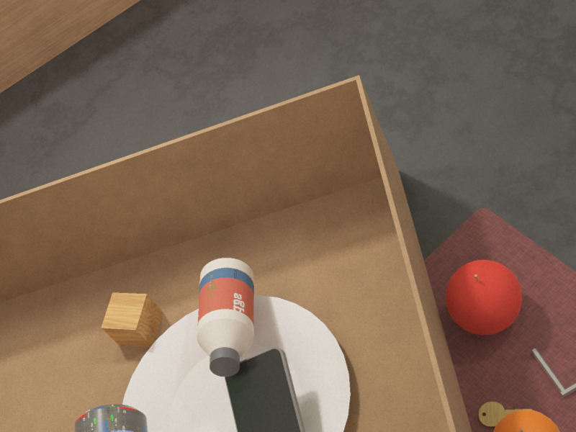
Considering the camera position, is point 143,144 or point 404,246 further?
point 143,144

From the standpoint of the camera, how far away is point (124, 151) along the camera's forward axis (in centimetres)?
132.7

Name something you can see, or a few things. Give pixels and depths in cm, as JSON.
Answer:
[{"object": "hex key", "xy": [552, 375], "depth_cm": 97.6}, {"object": "block", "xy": [132, 320], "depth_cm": 111.8}]

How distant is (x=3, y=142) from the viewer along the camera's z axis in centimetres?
141.1

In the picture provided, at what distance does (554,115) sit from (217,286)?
42.0 centimetres

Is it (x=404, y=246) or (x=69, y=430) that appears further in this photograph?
(x=69, y=430)

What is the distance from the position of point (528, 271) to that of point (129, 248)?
0.459 metres

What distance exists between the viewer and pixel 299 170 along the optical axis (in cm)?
113.6

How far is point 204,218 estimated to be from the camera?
118.0 cm

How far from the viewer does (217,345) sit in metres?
1.019

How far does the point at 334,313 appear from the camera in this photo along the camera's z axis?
109.2cm

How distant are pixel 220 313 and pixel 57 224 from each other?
9.42 inches

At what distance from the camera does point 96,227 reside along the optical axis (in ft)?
3.813

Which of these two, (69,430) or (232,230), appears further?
(232,230)

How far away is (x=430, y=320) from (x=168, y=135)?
53.2cm

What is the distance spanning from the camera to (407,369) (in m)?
1.030

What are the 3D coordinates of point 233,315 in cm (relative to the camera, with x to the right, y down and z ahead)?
(-5.5, 9.9, 103.1)

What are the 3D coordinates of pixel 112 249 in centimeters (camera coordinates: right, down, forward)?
(-20.5, 3.9, 120.0)
